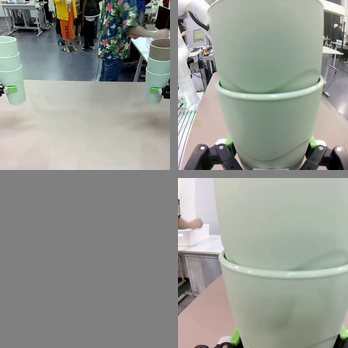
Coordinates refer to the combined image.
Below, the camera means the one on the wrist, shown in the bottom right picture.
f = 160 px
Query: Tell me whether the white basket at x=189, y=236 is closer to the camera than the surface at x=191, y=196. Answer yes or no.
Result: yes
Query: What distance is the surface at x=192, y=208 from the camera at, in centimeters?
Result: 174 cm
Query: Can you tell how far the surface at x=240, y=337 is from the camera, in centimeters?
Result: 11 cm
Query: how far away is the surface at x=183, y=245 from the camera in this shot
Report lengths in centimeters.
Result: 137 cm
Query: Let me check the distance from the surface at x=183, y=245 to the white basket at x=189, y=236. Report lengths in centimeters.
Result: 12 cm
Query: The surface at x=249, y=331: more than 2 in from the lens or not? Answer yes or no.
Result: yes
